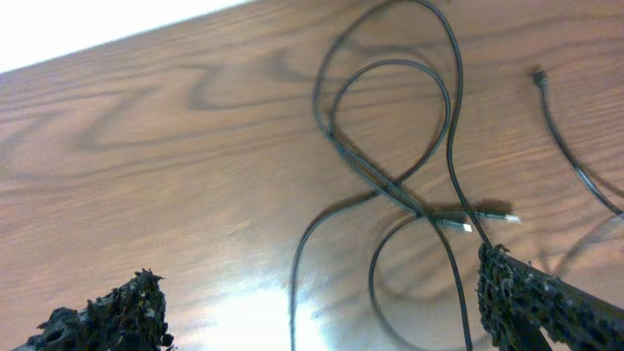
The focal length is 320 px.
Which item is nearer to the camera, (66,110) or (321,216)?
(321,216)

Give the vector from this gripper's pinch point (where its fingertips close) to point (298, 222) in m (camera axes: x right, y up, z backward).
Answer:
(-0.010, -0.016, -0.236)

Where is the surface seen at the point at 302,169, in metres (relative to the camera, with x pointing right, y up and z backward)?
(-0.007, 0.005, -0.332)

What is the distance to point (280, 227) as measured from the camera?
0.332 metres

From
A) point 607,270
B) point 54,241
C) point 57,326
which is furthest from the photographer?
point 54,241

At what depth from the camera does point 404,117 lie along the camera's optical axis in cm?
32.6

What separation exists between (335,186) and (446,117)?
0.133 meters

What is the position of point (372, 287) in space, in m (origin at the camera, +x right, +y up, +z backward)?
(0.065, -0.116, -0.323)

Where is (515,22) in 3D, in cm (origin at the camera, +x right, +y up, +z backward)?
(21.1, 15.4, -32.0)

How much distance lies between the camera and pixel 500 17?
0.321m

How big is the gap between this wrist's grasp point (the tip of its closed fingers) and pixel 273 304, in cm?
25.9

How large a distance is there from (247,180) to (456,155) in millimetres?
218

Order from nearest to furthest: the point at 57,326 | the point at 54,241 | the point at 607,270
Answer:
the point at 57,326 → the point at 607,270 → the point at 54,241

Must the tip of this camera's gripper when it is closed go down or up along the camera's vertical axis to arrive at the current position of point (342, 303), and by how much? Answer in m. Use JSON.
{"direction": "down", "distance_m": 0.099}

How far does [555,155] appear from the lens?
314mm

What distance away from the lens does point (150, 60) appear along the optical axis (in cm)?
34.6

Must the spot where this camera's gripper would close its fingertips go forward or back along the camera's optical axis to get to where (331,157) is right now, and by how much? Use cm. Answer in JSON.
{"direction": "forward", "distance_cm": 23.5}

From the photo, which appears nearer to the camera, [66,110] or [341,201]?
[341,201]

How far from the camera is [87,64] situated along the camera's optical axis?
13.85 inches

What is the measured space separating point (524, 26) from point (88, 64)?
0.469m

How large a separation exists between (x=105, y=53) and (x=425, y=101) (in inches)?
13.91

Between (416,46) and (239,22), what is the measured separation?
19.0cm

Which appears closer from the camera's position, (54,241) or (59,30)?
(59,30)

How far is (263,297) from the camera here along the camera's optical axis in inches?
13.03

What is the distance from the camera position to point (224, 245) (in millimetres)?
336

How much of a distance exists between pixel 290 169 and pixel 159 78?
176 millimetres

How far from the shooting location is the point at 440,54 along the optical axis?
0.325 m
